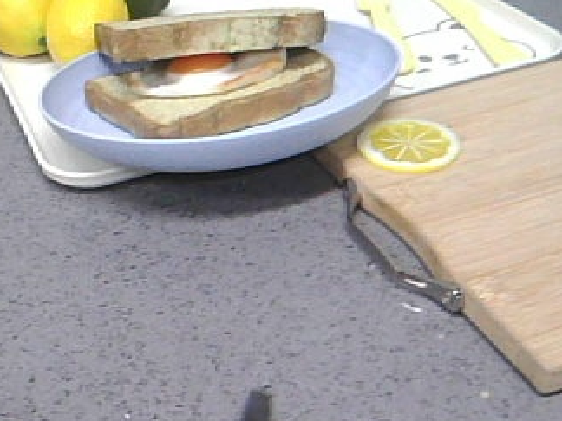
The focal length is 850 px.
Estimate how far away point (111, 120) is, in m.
0.54
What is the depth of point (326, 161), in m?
0.51
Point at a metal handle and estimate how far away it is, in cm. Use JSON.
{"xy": [446, 295], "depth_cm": 41.0}
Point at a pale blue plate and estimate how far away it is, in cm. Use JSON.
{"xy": [365, 58], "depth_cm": 55.3}
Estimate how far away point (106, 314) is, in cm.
42.8
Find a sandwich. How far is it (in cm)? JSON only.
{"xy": [238, 70], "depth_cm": 52.0}
